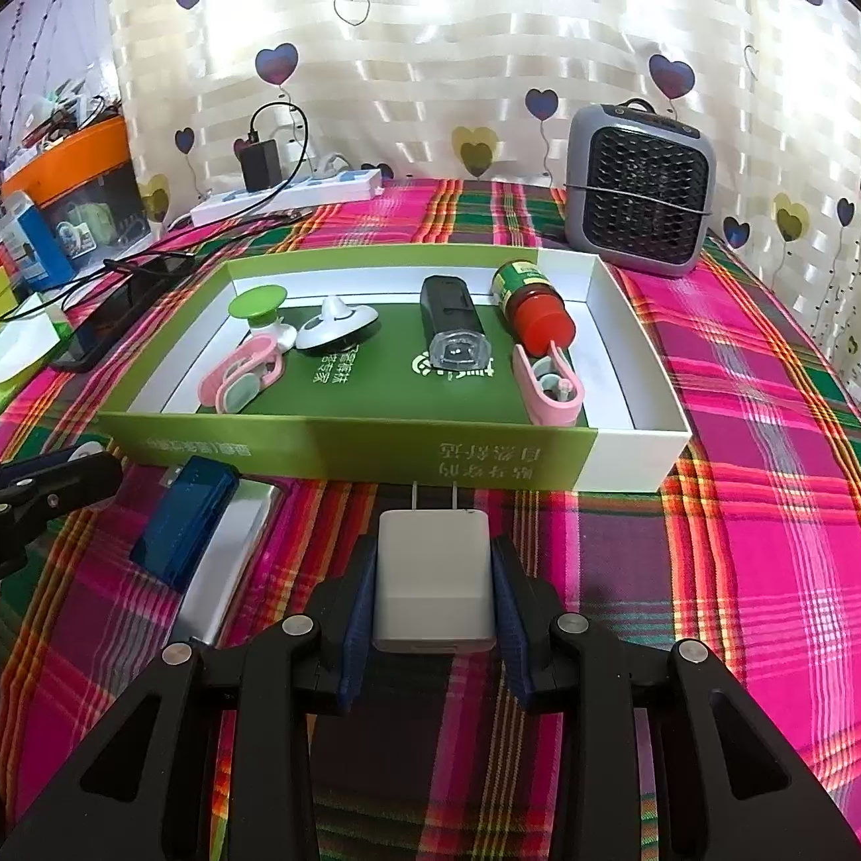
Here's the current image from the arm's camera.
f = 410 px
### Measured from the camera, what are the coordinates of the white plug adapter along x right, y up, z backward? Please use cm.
(0.1, -3.8, -10.3)

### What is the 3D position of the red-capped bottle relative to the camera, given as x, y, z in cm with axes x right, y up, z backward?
(4.9, 6.8, -18.2)

